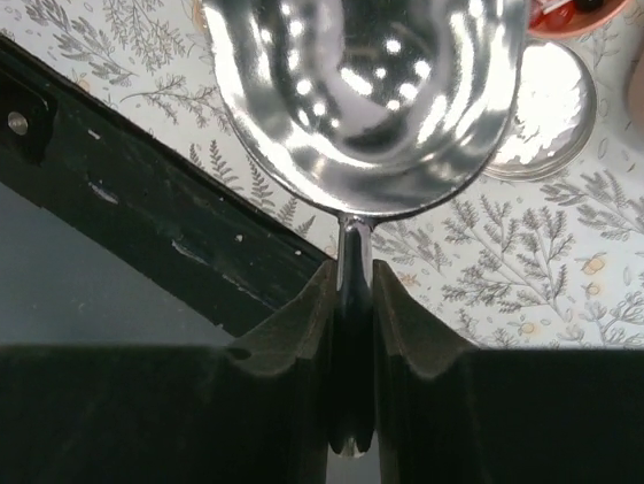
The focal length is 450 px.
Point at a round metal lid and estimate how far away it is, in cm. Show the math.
Pixel: (548, 115)
Opposite edges: (529, 180), (571, 51)
Span in the image = √((571 - 529)² + (180 - 51)²) = 136 px
True span ≈ 8.1 cm
Distance = focal length × true span / span in the image = 450 × 8.1 / 136 = 26.8 cm
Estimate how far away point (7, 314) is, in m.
0.501
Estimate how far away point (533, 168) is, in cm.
29.0
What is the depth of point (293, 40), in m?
0.096
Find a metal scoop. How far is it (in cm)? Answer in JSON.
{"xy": [359, 59], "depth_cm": 9.7}
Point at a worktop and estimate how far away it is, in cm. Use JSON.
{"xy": [589, 267], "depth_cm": 30.6}
